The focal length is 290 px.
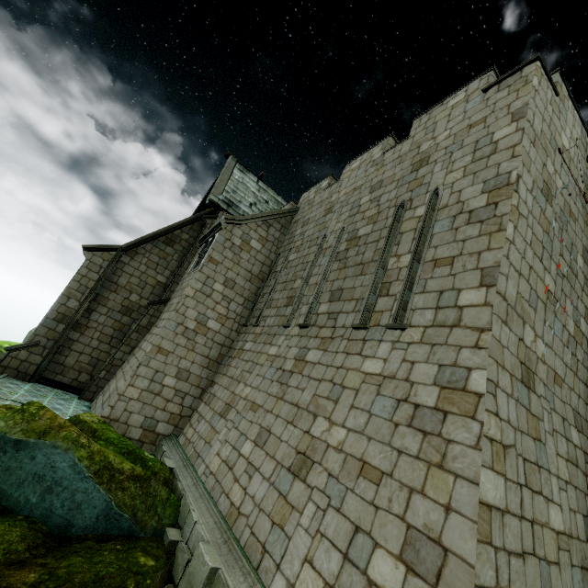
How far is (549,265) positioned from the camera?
5.74 meters

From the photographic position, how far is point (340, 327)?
7.08 m

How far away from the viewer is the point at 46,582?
411cm

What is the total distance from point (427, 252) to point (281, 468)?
512cm

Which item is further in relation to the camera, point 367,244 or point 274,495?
point 367,244

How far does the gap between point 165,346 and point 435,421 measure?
360 inches

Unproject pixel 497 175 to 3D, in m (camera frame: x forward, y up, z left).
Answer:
(5.68, 2.30, -3.93)

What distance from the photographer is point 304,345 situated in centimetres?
769

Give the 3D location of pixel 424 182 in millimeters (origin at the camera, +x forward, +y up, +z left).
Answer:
(7344, 2788, -3270)

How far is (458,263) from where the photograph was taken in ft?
17.5

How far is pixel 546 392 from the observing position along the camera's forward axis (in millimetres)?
5043

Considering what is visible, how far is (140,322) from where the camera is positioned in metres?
13.3

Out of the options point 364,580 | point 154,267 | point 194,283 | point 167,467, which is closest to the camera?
point 364,580

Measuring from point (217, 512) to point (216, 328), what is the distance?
673 centimetres

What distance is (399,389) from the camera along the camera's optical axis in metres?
4.76

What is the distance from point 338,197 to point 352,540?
1003cm

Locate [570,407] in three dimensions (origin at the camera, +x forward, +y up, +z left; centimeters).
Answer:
(563, -217, -529)

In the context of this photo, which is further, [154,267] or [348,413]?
[154,267]

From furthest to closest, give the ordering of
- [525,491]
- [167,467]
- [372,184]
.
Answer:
[372,184] > [167,467] > [525,491]

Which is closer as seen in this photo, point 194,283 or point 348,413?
point 348,413

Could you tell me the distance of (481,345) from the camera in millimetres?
4258

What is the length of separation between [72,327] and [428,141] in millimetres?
14722

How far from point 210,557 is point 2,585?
2690 millimetres
